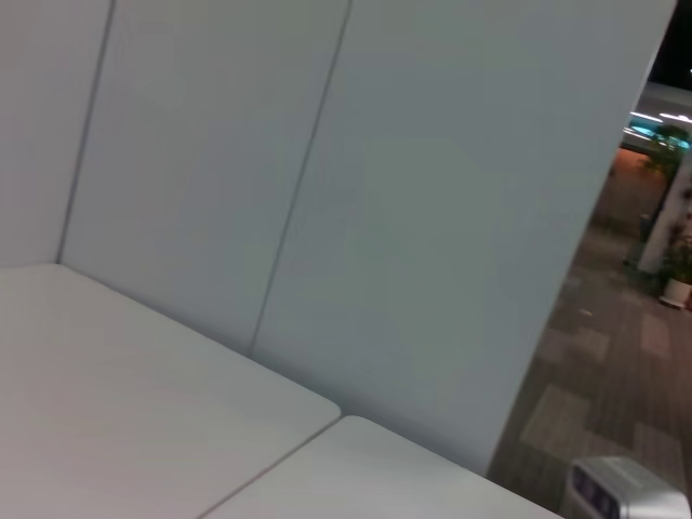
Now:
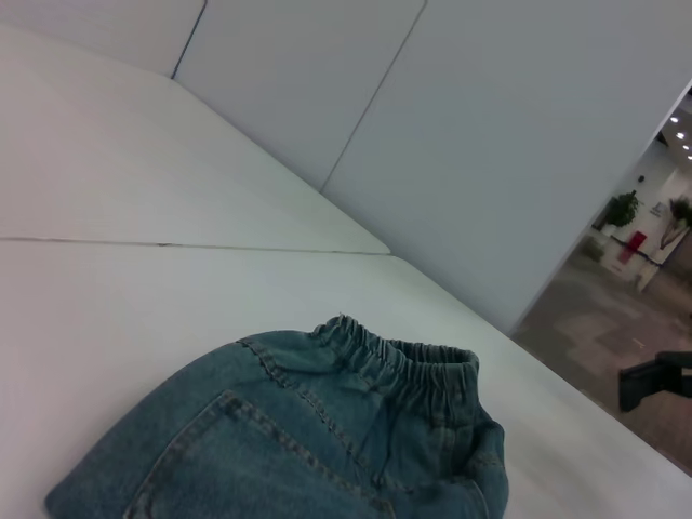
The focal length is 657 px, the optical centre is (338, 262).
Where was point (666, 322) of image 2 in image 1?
[604, 279]
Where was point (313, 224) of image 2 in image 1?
[253, 421]
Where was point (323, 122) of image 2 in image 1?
[234, 279]
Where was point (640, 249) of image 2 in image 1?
hidden
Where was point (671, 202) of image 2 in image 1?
hidden
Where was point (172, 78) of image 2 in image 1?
[57, 262]
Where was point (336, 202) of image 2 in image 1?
[270, 360]
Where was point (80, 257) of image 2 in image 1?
out of view
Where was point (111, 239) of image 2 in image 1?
out of view
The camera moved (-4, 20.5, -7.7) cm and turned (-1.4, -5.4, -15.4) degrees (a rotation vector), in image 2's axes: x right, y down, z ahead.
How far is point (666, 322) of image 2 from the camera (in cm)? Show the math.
Match in image 1: (604, 279)
Lens distortion: small
Corrected for the turn = (604, 279) rotated by (1.4, 5.4, 15.4) degrees = (665, 345)
Shift in y = 345 - 322 = 23 px
Pixels from centre = 345 - 262 = 83 px
Depth = (focal length * move down - pixels from centre * move ahead) / shift = (657 * 20.5 - 83 * (-7.7)) / 23 = (13468.5 - (-639.1)) / 23 = 14107.6 / 23 = 613.4 cm
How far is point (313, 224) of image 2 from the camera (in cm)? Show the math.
Match in image 1: (253, 421)
Lens distortion: small
Corrected for the turn = (253, 421) rotated by (1.4, 5.4, 15.4) degrees = (279, 383)
Shift in y = 383 - 224 = 159 px
Pixels from centre = 383 - 262 = 121 px
Depth = (focal length * move down - pixels from centre * move ahead) / shift = (657 * 20.5 - 121 * (-7.7)) / 159 = (13468.5 - (-931.7)) / 159 = 14400.2 / 159 = 90.6 cm
